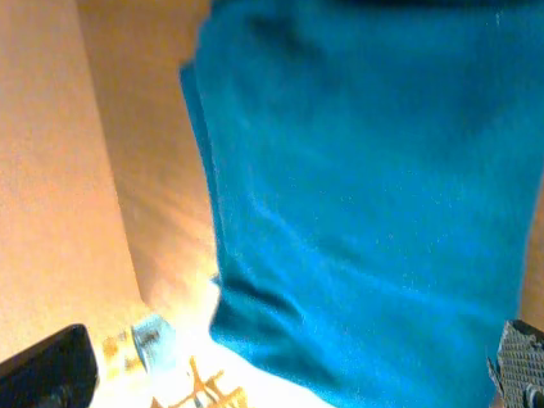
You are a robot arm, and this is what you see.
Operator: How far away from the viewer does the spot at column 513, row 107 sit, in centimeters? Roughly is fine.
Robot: 12 centimeters
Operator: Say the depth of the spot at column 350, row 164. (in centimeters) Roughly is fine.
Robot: 16 centimeters
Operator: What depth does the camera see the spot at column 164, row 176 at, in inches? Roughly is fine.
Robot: 15 inches
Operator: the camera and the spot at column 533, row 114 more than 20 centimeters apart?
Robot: nope
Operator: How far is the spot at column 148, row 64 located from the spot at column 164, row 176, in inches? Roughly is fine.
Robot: 4 inches
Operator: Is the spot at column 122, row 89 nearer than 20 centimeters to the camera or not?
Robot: nope
